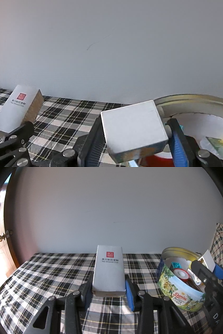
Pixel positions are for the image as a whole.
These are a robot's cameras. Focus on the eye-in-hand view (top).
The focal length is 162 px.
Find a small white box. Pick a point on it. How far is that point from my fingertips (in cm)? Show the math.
Where the fingertips would meet: pixel (136, 125), depth ≈ 12.9 cm
Small white box: pixel (133, 127), depth ≈ 9.7 cm
Ahead = object depth - fingertip depth = 9.7 - 12.9 = -3.2 cm
Right of the fingertips ≈ -0.2 cm
Down from the fingertips ≈ -0.8 cm
Distance = √(ahead² + right² + down²) = √((-3.2)² + (-0.2)² + (-0.8)²) = 3.3 cm
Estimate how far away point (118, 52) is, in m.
0.378
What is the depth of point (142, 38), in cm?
36.2
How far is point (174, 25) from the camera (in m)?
0.346
